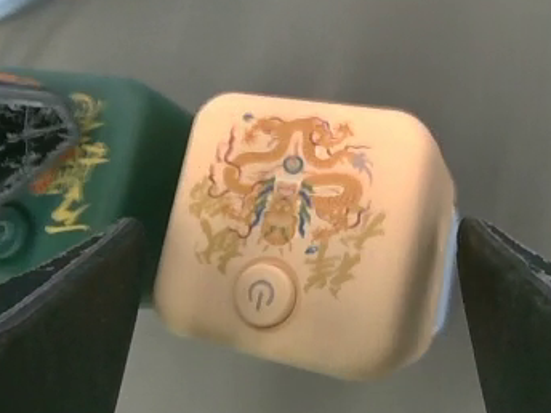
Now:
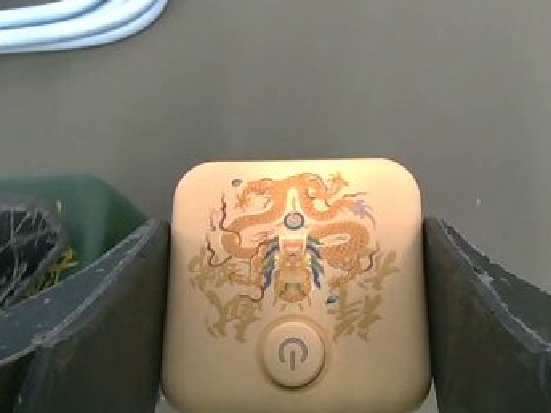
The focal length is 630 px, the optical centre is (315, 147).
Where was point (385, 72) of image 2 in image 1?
[517, 43]
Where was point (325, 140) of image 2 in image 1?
[432, 105]
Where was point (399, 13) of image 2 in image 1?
out of view
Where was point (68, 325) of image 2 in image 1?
on the gripper
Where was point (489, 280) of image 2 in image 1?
on the gripper
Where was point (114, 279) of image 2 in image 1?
on the gripper
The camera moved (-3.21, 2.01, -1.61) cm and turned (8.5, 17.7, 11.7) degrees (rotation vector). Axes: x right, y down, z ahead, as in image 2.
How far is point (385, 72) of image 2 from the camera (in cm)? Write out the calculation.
Match in image 1: (517, 43)
Lens distortion: small
Corrected for the turn = (517, 43) rotated by (-8.5, -17.7, -11.7) degrees = (301, 123)
Shift in x = 301 - 385 = -84 px
Pixels from centre = 301 - 315 = -14 px
Depth = (focal length * move right - pixels from centre * move ahead) / shift = (630 * (-3.21) - (-14) * (-1.61)) / (-84) = (-2022.3 - 22.54) / (-84) = -2044.84 / (-84) = 24.3 cm
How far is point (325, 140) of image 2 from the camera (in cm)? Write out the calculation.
Match in image 1: (432, 105)
Lens distortion: small
Corrected for the turn = (432, 105) rotated by (-8.5, -17.7, -11.7) degrees = (235, 196)
Shift in x = 235 - 325 = -90 px
Pixels from centre = 235 - 315 = -80 px
Depth = (focal length * move right - pixels from centre * move ahead) / shift = (630 * (-3.21) - (-80) * (-1.61)) / (-90) = (-2022.3 - 128.8) / (-90) = -2151.1 / (-90) = 23.9 cm
